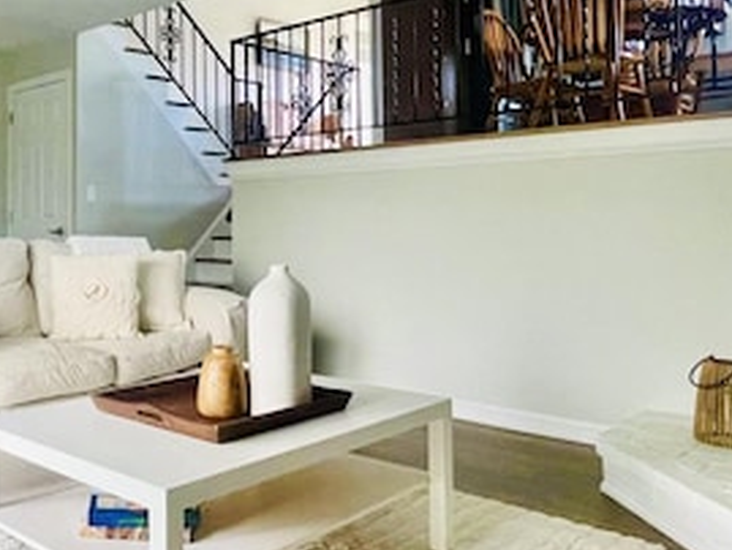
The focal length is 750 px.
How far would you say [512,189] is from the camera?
3.83 meters

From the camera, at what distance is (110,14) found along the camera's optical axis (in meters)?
4.52

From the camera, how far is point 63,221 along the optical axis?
5063 millimetres

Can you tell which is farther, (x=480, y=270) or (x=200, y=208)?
(x=200, y=208)

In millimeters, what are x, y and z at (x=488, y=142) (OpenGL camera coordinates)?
(551, 646, -3846)

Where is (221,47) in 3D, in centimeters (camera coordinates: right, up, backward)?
(-133, 207, -661)

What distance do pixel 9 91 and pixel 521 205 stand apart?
3980 millimetres

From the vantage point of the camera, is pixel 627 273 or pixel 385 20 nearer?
pixel 627 273

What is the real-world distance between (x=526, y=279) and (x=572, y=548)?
165cm

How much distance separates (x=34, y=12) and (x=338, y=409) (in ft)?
12.1

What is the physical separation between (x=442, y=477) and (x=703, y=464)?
1.00 m

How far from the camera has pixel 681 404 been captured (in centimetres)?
349

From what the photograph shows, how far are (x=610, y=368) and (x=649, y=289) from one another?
15.0 inches

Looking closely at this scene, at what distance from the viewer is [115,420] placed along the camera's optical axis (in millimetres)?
1810

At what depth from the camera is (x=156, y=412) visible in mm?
1765

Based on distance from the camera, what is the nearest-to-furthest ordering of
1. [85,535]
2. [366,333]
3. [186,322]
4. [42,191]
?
1. [85,535]
2. [186,322]
3. [366,333]
4. [42,191]

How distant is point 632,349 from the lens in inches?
141

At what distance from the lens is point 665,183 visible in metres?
3.49

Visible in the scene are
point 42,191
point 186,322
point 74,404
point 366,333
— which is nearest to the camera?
point 74,404

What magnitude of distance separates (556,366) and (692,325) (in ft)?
1.90

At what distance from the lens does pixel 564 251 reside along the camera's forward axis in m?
3.72

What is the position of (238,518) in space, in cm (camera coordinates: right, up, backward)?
(-33, -61, -185)

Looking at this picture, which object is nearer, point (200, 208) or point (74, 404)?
point (74, 404)
